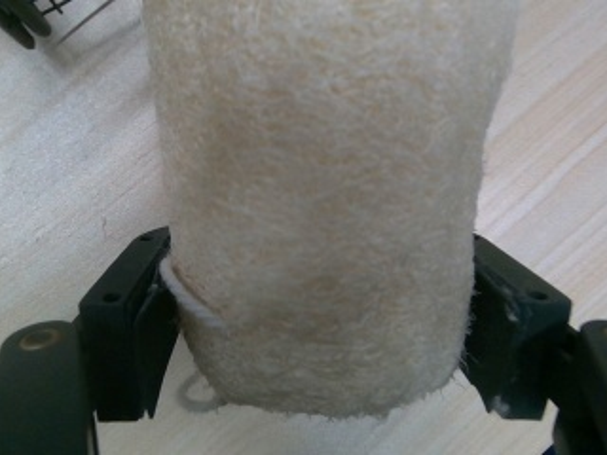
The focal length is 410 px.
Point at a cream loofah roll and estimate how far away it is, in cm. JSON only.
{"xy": [329, 95], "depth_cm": 5.0}
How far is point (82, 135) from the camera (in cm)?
10.3
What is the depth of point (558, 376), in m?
0.067
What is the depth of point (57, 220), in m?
0.105
